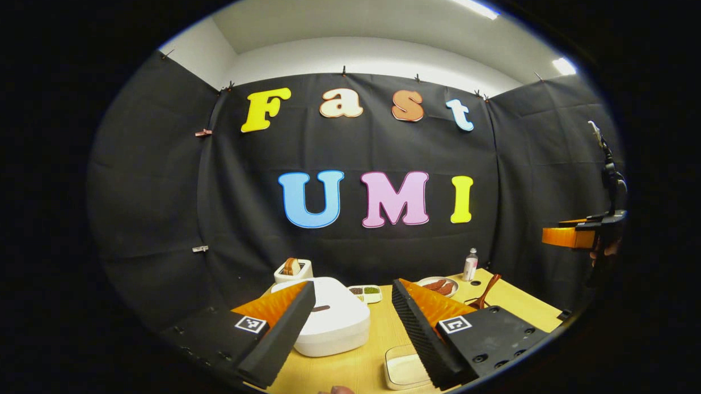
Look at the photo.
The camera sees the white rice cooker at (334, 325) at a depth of 30.1 centimetres.
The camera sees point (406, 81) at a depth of 89.5 centimetres.
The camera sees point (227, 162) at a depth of 81.1 centimetres.
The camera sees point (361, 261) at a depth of 86.4 centimetres.
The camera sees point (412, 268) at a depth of 85.0 centimetres.
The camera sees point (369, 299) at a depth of 64.3 centimetres.
